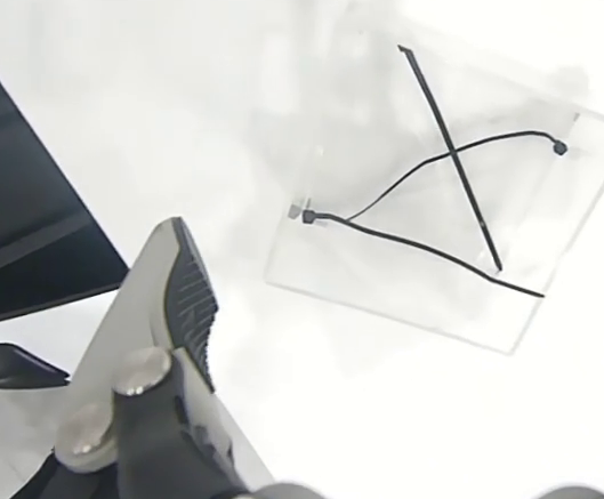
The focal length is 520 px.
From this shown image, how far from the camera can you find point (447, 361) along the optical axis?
0.240 meters

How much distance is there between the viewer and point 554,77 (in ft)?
0.525

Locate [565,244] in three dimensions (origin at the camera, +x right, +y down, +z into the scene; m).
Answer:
(0.110, -0.001, 0.193)

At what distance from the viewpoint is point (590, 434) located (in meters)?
0.243

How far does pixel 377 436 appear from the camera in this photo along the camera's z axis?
0.277 m

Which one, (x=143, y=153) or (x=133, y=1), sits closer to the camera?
(x=133, y=1)

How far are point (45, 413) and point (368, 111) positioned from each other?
1.391 metres

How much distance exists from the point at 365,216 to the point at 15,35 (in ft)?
0.463

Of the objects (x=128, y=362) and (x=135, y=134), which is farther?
(x=135, y=134)

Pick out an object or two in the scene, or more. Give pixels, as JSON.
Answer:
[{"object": "clear sheet", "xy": [563, 222]}, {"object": "zip ties", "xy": [460, 154]}]

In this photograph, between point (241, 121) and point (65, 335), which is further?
point (65, 335)

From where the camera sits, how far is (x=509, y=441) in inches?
10.15

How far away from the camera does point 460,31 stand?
0.162m

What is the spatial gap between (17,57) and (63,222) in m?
0.478

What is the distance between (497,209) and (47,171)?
562mm

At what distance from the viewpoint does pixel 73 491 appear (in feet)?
0.298

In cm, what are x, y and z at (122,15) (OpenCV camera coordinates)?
(-6.0, -8.4, 19.2)

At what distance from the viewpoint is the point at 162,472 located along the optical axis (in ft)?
0.258
